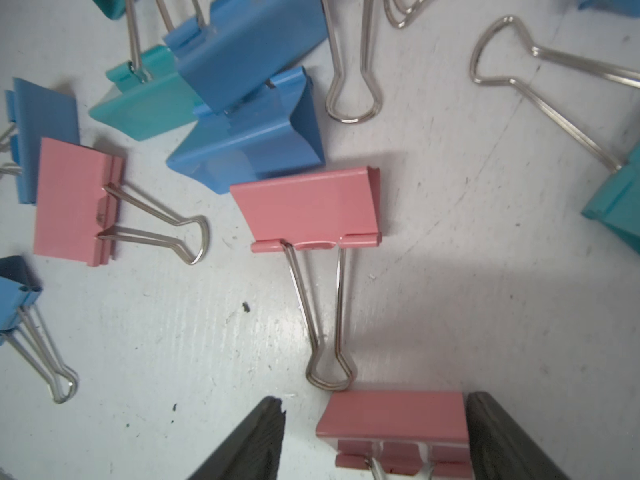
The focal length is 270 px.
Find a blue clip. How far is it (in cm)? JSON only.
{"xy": [259, 142], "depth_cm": 8.4}
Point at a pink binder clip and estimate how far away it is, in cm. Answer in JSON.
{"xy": [80, 194], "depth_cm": 11.5}
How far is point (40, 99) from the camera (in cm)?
11.7
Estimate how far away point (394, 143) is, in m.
0.09
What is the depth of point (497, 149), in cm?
8.2
